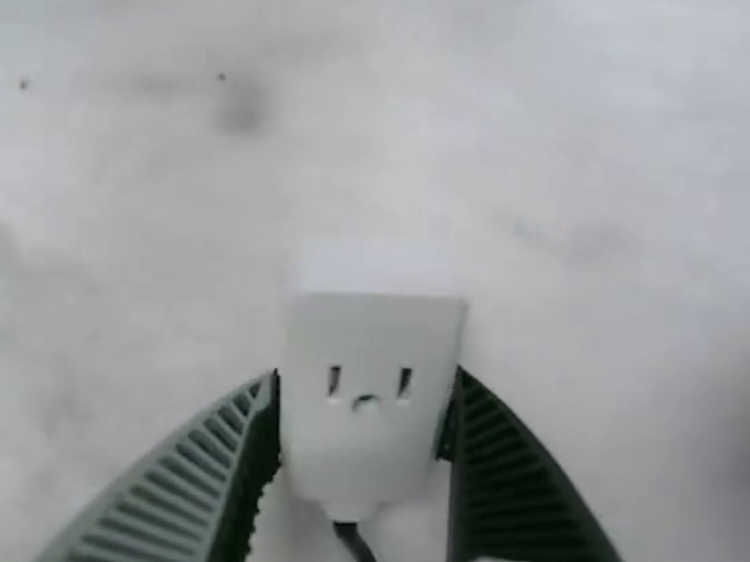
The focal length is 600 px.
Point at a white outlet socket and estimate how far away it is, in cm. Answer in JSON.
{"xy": [377, 308], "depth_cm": 10.0}
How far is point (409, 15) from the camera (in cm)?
11.3
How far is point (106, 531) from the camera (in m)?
0.085
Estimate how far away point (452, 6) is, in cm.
11.2
